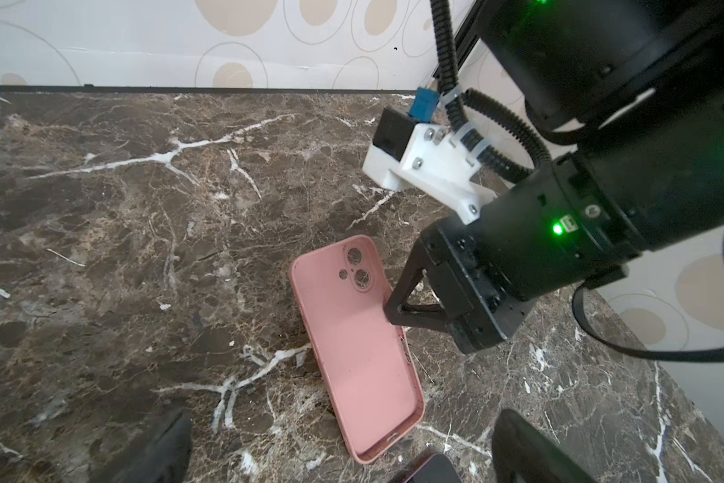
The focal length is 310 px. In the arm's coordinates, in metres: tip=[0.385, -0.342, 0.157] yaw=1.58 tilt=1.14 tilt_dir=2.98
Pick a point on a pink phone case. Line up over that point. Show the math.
Pink phone case: at (359, 347)
Spot straight below the gripper: (257, 469)
Offset right in the image ≈ 0.063 m
Offset up in the image ≈ 0.073 m
Image right, in the arm's axes = (cos(yaw), sin(yaw)) = (cos(1.58), sin(1.58)) = (-0.009, 1.000)
Image up, in the arm's axes = (-sin(yaw), cos(yaw)) = (-1.000, -0.009)
Move = offset right × image right + offset up × image up = 0.063 × (-0.009, 1.000) + 0.073 × (-1.000, -0.009) = (-0.074, 0.062) m
New position = tip + move = (0.385, -0.342) + (-0.074, 0.062) = (0.311, -0.280) m
Length of the move = √((-0.074)² + 0.062²) = 0.097 m
Lined up before the move (within 0.02 m)? 0.097 ≥ 0.02, so no
